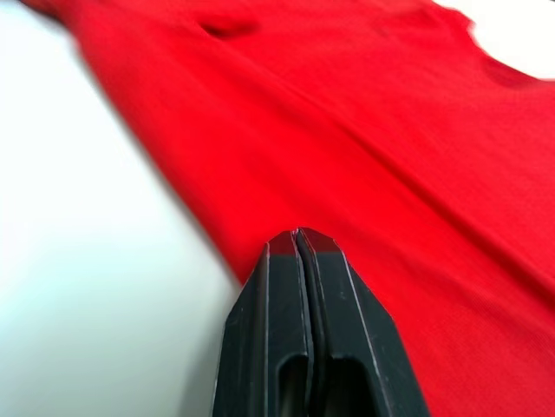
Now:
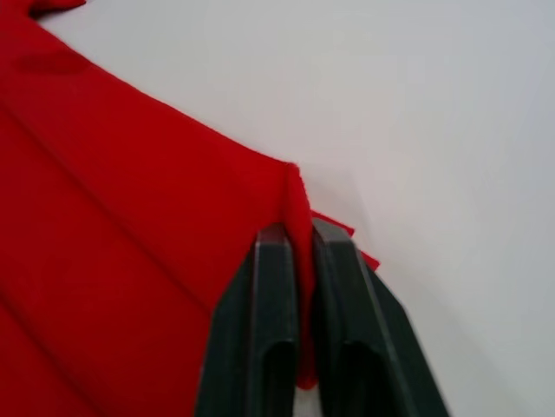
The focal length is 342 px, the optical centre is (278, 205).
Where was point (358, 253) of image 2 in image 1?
on the gripper
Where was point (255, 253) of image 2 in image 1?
on the gripper
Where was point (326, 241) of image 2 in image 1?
on the gripper
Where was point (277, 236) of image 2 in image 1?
on the gripper
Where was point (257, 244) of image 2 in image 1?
on the gripper
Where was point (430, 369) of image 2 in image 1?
on the gripper
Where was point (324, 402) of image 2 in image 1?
on the gripper
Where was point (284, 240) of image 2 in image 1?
on the gripper
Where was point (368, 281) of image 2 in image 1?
on the gripper
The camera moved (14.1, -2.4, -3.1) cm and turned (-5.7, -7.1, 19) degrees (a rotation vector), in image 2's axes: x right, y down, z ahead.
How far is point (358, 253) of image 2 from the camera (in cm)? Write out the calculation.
In image 1: it moves with the camera, so can't triangulate
Depth by eye ≈ 7.0 cm
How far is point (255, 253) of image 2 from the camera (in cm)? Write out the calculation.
In image 1: it moves with the camera, so can't triangulate
Depth by eye ≈ 6.9 cm
